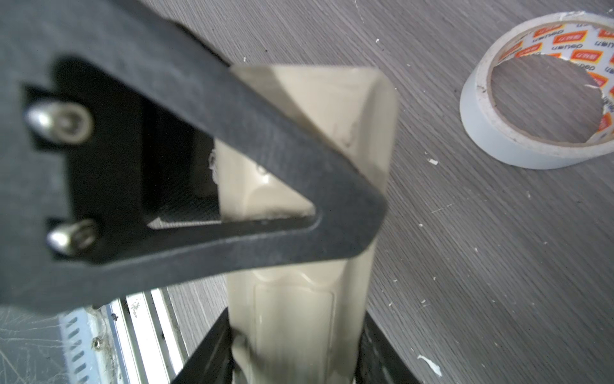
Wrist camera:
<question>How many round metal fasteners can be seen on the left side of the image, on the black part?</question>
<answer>Two round metal fasteners can be seen there.</answer>
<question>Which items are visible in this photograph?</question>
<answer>A roll of tape, a long beige plastic object and a black gripper are visible.</answer>
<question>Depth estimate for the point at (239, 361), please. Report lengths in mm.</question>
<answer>Its depth is about 74 mm.</answer>
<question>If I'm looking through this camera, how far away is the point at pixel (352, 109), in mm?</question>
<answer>I'd estimate 50 mm.</answer>
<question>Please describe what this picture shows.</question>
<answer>A black gripper with dark fingertips is at a long beige plastic object above a grey, streaked surface, with a roll of white tape lying at the upper right.</answer>
